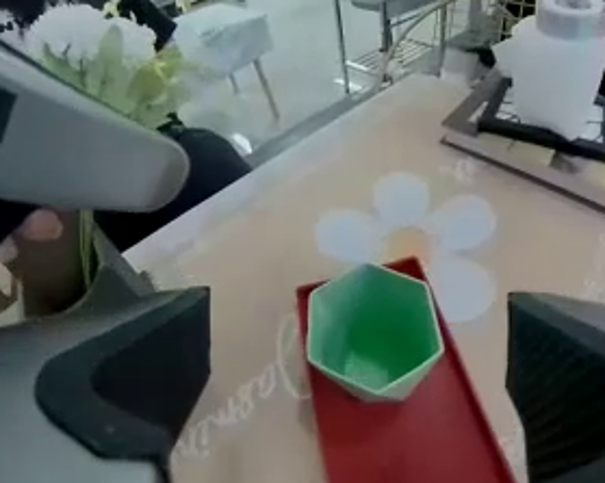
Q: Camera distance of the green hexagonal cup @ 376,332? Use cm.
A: About 21.6 centimetres
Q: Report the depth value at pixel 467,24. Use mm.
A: About 1740 millimetres
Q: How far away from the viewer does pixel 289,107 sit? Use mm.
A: About 2139 millimetres
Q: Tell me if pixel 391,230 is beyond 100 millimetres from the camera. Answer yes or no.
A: Yes
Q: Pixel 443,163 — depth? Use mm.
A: About 337 millimetres
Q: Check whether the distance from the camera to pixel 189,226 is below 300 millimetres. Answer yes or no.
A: No
